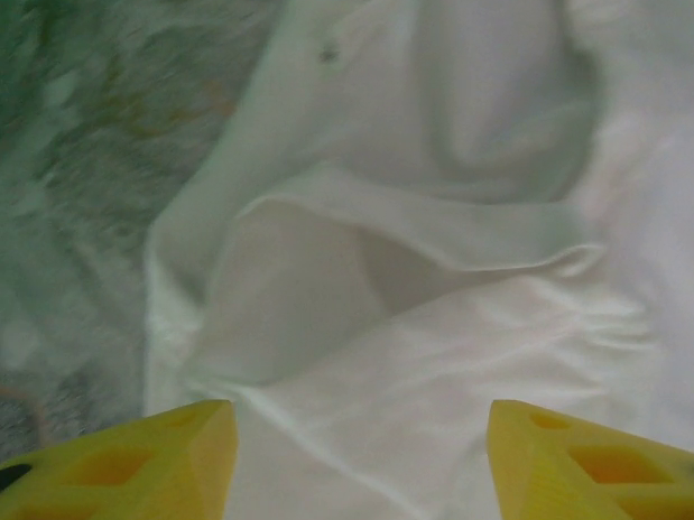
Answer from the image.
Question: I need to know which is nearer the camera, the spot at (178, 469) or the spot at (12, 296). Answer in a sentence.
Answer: The spot at (178, 469) is closer to the camera.

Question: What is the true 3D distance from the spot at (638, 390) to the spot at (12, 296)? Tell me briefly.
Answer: approx 7.9 in

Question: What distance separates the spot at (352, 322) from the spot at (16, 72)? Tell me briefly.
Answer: Just about 4.6 in.

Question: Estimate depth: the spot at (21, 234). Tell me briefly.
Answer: 5.0 in, roughly.

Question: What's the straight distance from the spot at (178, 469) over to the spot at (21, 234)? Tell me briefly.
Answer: 3.9 in

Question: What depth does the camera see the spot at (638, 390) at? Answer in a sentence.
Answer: It's about 5.8 in away.

